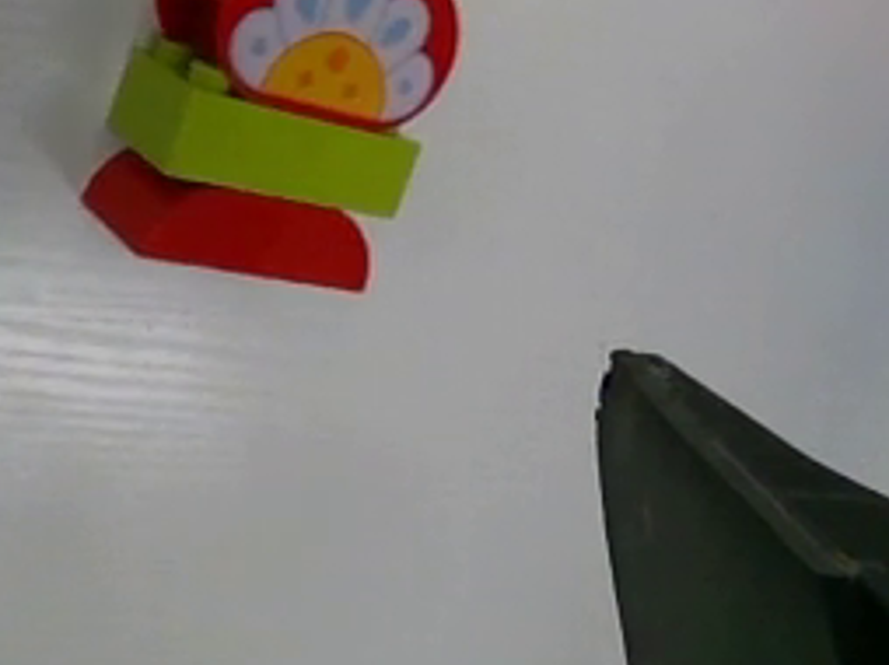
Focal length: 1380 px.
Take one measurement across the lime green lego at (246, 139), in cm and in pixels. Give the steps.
Actual size ~ 6.8 cm
Edge pixels: (122, 89), (397, 201)
Size in the image = sqrt((397 - 122)**2 + (201 - 89)**2) = 297 px
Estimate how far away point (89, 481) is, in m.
0.347
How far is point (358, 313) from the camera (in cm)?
37.2
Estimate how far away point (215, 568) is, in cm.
38.1
